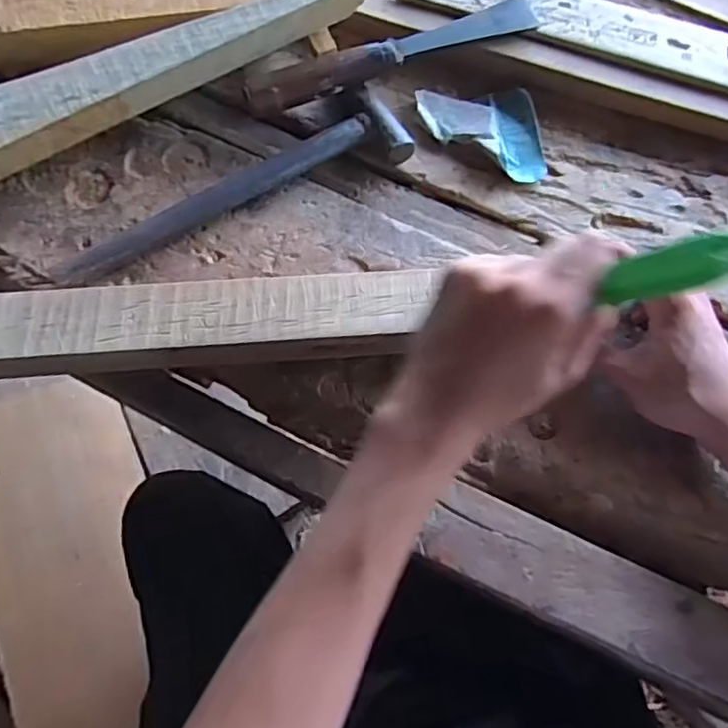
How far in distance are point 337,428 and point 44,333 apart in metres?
0.192

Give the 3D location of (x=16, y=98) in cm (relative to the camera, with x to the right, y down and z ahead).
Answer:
(-24.7, -19.3, 47.7)

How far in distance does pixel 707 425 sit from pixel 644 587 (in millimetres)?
103

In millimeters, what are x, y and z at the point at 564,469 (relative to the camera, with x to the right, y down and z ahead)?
(133, 67, 426)

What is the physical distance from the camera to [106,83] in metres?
0.469

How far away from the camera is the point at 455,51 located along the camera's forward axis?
19.98 inches

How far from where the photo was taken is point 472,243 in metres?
0.482

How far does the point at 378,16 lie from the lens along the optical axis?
0.500 m

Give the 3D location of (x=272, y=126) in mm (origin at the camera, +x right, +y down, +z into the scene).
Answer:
(-72, -193, 519)

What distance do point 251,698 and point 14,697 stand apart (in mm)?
746

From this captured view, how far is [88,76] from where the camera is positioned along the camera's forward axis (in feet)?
1.553

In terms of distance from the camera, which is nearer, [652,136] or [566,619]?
[566,619]

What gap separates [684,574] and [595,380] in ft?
0.440

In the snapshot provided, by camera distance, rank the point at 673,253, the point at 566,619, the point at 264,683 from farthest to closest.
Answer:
the point at 566,619 > the point at 264,683 > the point at 673,253

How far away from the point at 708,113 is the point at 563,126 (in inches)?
4.38

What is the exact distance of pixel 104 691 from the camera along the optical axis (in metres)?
0.953

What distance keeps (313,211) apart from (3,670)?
2.549 ft

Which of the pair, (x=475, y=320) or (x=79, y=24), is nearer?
(x=475, y=320)

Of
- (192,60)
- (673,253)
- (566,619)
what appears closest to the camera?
(673,253)

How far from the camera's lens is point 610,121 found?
1.636ft

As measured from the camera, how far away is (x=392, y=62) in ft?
1.586

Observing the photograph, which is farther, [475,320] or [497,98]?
[497,98]

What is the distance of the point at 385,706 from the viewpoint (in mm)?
570
